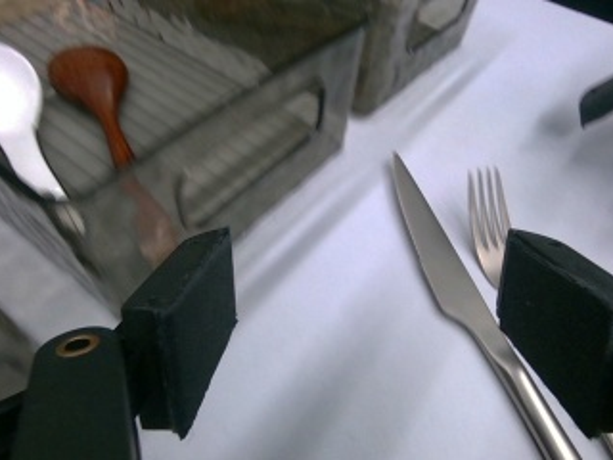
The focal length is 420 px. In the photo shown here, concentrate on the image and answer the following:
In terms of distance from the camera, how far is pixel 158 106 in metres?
0.252

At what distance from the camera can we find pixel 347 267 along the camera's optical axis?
0.195m

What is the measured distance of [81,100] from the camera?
0.777ft

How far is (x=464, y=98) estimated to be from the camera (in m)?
0.286

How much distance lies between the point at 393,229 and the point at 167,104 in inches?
6.06

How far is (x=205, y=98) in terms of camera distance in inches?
10.22

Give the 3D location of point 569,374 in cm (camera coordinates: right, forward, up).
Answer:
(4.9, 7.4, -2.7)

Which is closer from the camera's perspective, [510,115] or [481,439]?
[481,439]

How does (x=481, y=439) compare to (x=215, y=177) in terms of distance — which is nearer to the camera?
(x=481, y=439)

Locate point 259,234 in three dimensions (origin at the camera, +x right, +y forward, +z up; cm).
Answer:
(-2.2, 20.2, -0.2)

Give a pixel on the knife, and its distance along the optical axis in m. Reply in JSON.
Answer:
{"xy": [449, 278], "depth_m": 0.189}

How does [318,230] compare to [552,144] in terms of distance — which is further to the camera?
[552,144]

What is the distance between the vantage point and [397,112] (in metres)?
0.269

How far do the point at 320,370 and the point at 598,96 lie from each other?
225 millimetres

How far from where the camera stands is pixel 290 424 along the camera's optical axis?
0.153 m

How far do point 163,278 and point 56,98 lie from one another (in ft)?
0.738

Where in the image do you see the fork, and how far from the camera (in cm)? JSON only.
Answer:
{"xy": [491, 217], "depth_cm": 21.1}

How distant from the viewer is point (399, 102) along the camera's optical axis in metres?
0.276

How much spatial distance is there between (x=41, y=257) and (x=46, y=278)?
0.012 m
